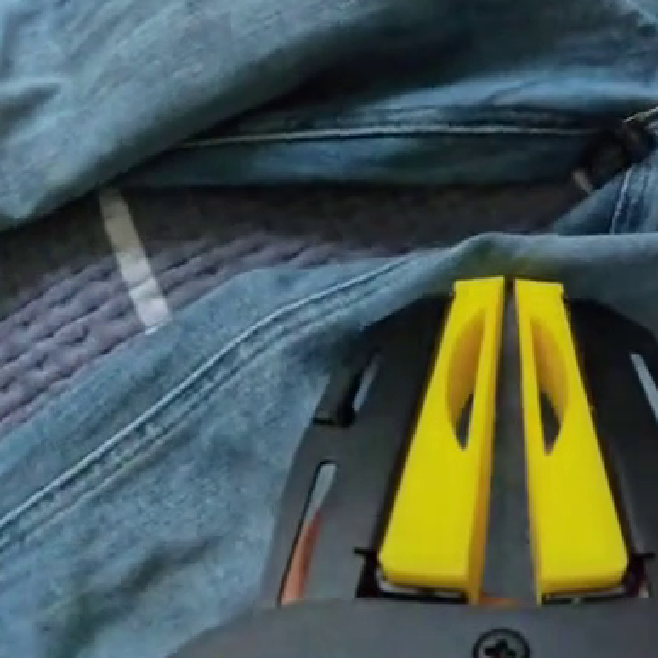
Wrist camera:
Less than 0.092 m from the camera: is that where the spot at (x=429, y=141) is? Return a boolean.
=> false
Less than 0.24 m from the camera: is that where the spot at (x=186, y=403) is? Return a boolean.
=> true
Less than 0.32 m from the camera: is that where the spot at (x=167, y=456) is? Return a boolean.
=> true
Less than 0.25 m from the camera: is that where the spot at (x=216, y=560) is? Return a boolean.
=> true
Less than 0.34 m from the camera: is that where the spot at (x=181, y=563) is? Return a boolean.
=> true
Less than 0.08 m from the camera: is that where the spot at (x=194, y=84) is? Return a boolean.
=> false
